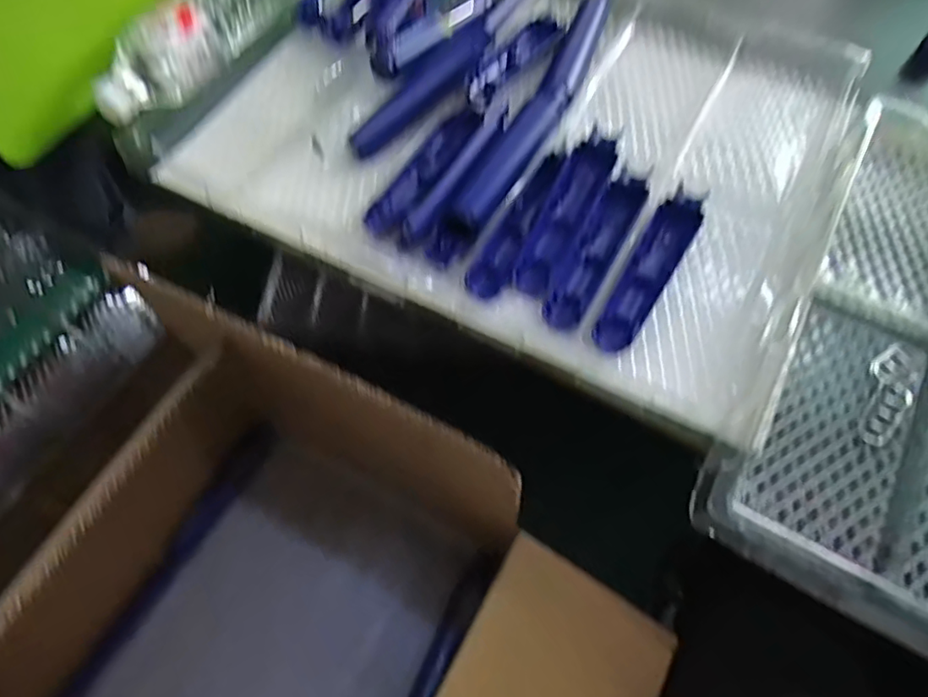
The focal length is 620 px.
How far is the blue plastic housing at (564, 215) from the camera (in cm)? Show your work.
Edges: (605, 139), (520, 291)
True size ~ 14.4 cm
Size in pixels = sqrt((605 - 520)**2 + (291 - 139)**2) = 174 px
Distance = focal length * true size / size in pixels = 620 * 14.4 / 174 = 51.3 cm
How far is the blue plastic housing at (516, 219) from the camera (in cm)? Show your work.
Edges: (565, 156), (474, 295)
True size ~ 13.6 cm
Size in pixels = sqrt((565 - 474)**2 + (295 - 156)**2) = 166 px
Distance = focal length * true size / size in pixels = 620 * 13.6 / 166 = 50.8 cm
